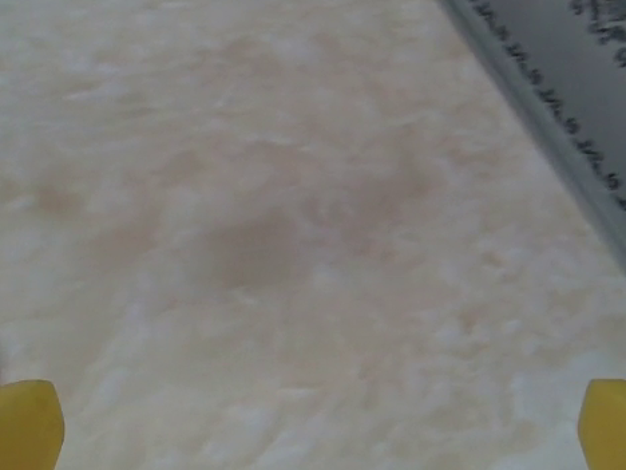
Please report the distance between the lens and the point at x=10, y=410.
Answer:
8.3 cm
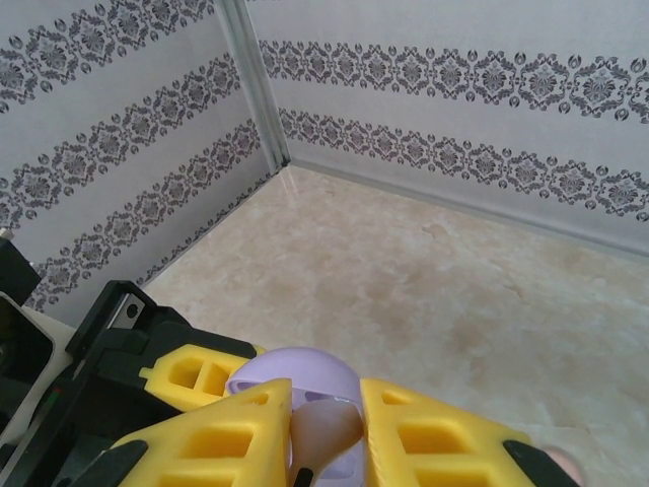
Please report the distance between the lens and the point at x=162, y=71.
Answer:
65.2 cm
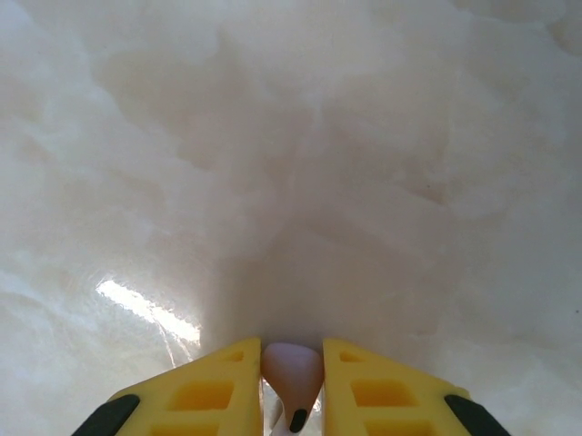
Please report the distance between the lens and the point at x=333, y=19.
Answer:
7.9 cm
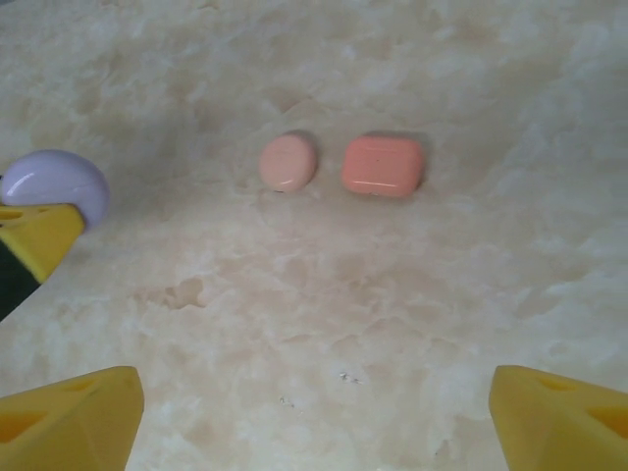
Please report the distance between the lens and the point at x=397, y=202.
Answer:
29.5 cm
